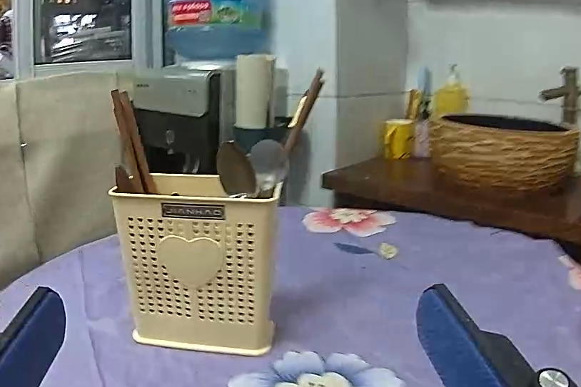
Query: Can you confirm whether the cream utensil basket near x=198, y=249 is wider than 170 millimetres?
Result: No
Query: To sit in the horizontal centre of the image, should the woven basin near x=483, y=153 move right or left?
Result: Left
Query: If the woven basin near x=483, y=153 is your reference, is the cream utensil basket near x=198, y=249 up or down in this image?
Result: Down
